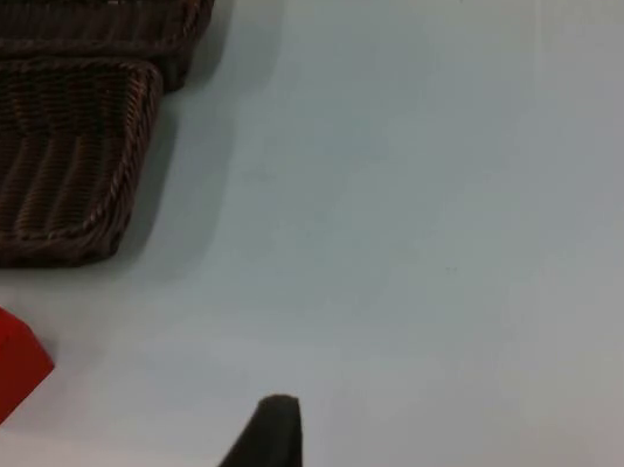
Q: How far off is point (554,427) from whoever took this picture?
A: About 40.6 cm.
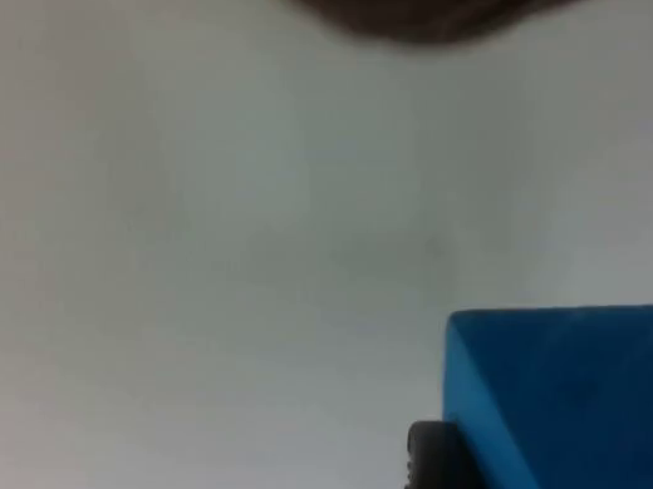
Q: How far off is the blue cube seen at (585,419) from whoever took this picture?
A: About 8.8 cm.
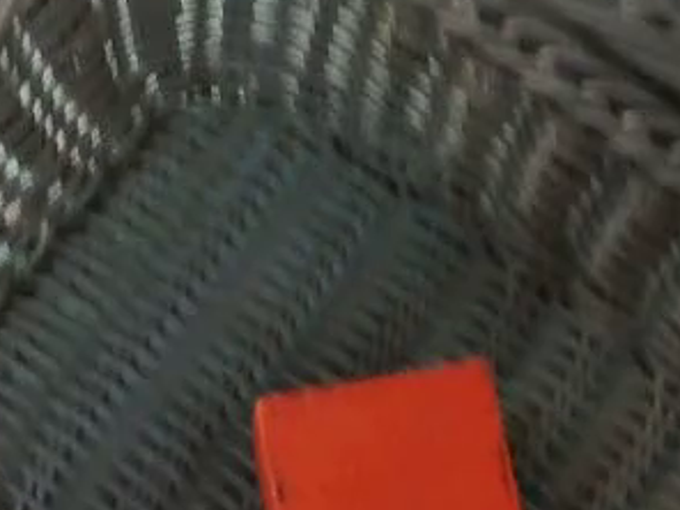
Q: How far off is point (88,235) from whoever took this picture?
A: About 34.6 cm.
